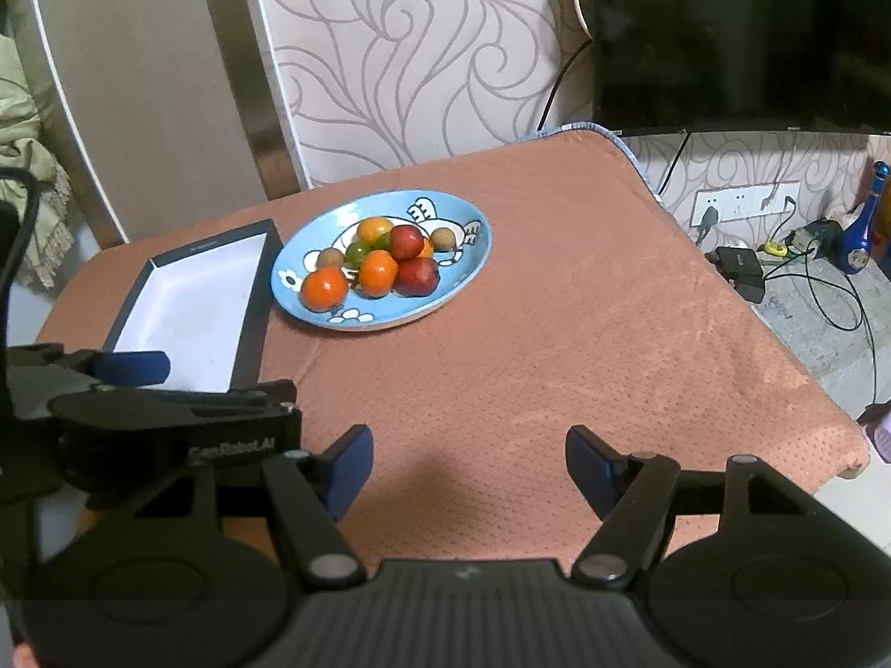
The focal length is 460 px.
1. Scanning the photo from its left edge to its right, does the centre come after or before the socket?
Before.
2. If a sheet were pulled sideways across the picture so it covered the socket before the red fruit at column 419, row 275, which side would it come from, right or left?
Right.
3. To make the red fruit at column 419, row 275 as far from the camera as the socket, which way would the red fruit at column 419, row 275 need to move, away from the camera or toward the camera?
Away from the camera.
